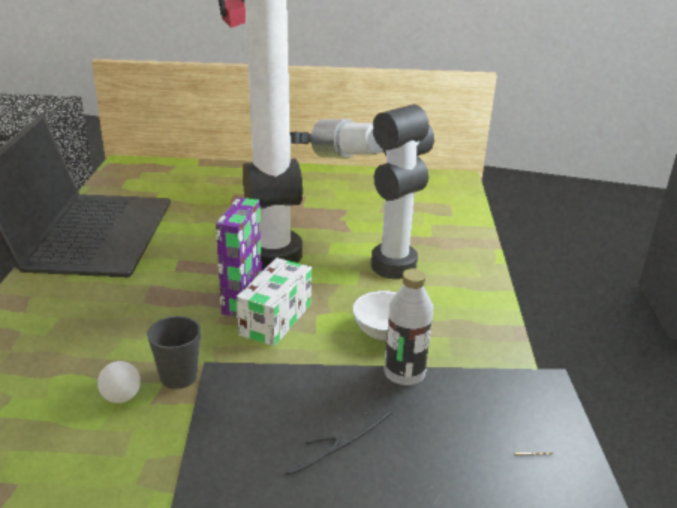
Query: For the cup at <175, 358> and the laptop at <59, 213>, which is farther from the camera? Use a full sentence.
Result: Measured from the camera, the farther of the cup at <175, 358> and the laptop at <59, 213> is the laptop.
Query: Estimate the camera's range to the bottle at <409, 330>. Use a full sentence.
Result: The scene depth at the bottle at <409, 330> is 980 mm.
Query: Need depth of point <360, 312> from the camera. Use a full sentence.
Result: The distance between the lens and point <360, 312> is 1145 mm.
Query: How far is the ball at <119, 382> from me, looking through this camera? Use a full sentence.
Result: The distance between the lens and the ball at <119, 382> is 945 mm.
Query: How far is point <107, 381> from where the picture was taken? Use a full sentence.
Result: The distance between the lens and point <107, 381> is 946 mm.
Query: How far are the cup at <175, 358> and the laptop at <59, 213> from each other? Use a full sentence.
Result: The Euclidean distance from the cup at <175, 358> to the laptop at <59, 213> measures 604 mm.
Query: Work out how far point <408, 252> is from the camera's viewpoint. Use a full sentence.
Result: Point <408, 252> appears at a camera distance of 1283 mm.
